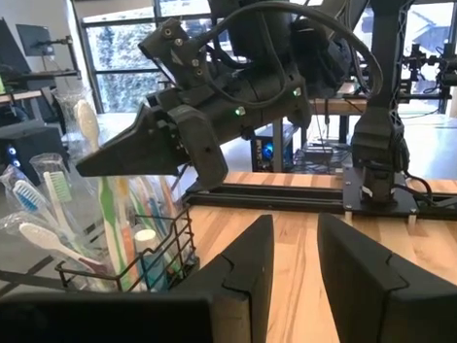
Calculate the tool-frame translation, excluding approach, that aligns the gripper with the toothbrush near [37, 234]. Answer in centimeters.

Left by 20.1 cm; down by 8.1 cm

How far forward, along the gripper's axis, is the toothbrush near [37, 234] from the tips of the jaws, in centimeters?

12.5 cm

